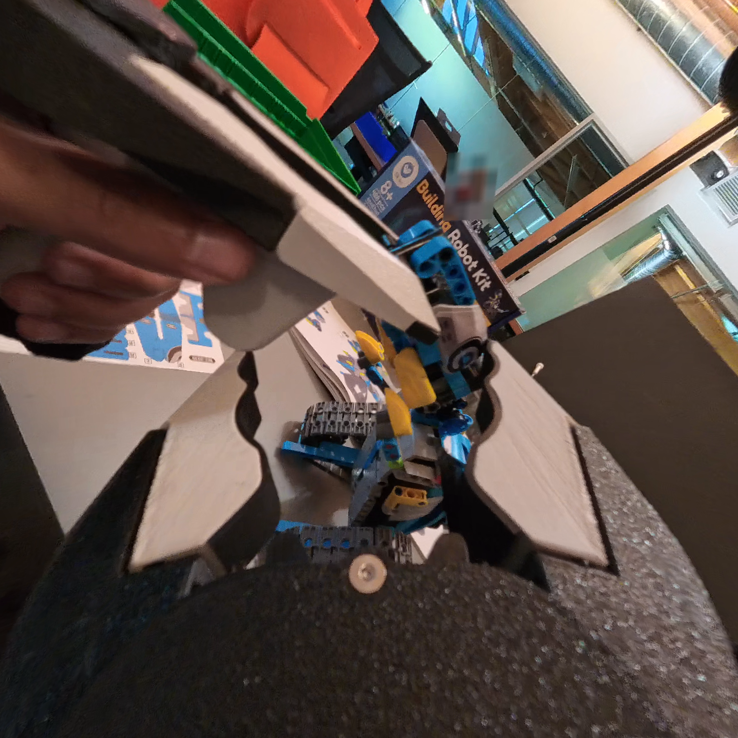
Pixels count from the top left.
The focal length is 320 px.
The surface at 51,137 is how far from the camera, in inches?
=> 3.1 inches
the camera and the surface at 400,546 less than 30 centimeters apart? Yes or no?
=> yes
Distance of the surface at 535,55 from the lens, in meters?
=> 3.322 meters
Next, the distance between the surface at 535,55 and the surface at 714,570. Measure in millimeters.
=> 4777 millimeters
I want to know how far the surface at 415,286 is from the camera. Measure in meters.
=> 0.106 meters
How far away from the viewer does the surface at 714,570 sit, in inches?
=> 14.9 inches
